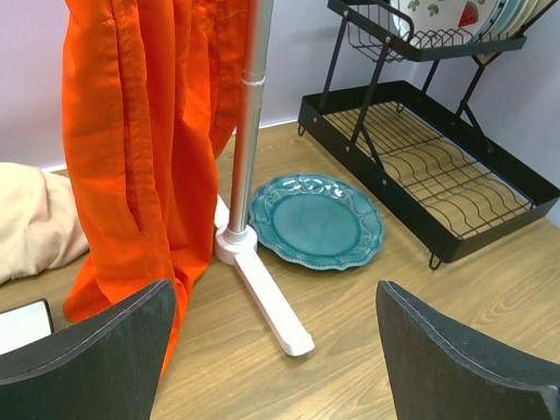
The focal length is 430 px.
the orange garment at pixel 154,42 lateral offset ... 71 mm left.
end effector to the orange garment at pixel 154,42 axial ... 158 mm.
